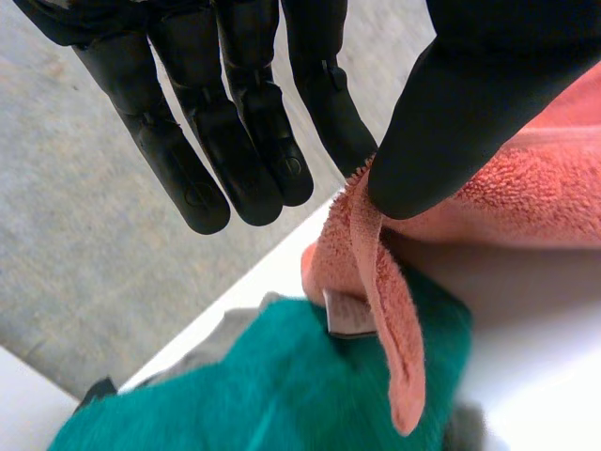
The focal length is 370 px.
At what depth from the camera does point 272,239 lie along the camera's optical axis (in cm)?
64.4

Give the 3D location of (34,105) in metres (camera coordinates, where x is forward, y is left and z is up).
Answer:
(0.491, 0.359, 0.165)

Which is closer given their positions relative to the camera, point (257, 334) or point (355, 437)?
point (355, 437)

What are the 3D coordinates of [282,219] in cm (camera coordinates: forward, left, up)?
(64.5, 3.3, 1.6)

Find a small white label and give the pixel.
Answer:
(349, 318)

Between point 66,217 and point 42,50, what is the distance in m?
0.22

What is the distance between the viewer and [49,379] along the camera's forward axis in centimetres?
55.1

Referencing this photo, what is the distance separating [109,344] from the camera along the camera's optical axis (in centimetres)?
57.1

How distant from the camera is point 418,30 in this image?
67.2 cm

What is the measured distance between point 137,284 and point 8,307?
6.68 inches

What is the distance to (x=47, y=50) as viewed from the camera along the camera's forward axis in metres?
0.49

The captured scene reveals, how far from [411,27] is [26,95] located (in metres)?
0.62

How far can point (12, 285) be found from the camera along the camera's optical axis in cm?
51.3

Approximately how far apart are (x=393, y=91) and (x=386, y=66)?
0.05 meters

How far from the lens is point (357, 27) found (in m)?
0.63

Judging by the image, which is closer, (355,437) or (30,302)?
(355,437)

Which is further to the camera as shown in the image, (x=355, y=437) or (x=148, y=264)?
(x=148, y=264)

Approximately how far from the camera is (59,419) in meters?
0.53
